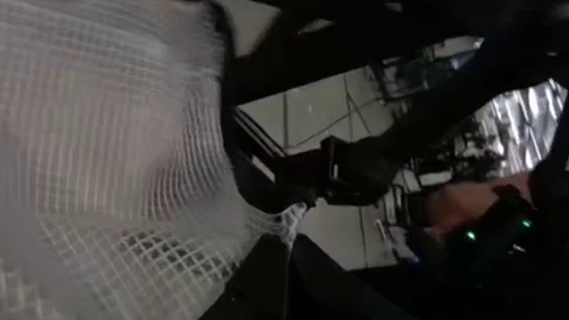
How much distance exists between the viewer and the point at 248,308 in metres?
0.07

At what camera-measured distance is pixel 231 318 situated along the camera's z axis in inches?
2.43

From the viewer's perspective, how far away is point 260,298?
0.07 metres

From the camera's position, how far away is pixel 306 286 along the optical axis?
7.7 centimetres

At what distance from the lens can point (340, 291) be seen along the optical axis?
0.07m

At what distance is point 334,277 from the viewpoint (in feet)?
0.26
